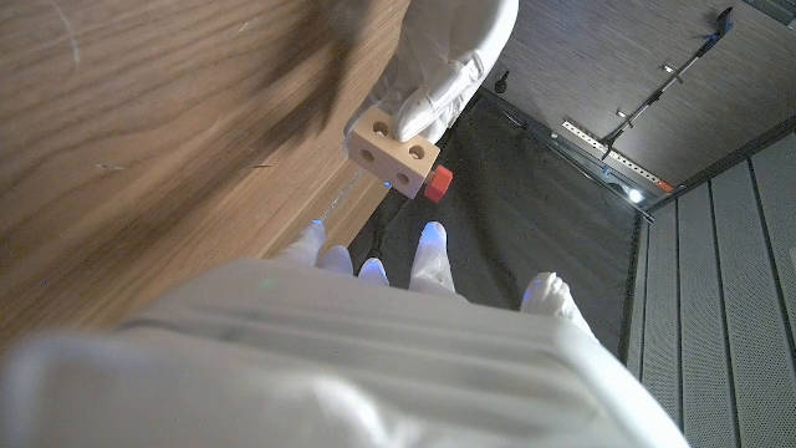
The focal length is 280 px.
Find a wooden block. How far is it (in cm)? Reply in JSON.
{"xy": [396, 161], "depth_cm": 22.1}
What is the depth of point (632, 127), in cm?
183.9
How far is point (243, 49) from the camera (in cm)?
17.9
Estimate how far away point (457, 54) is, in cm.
21.4
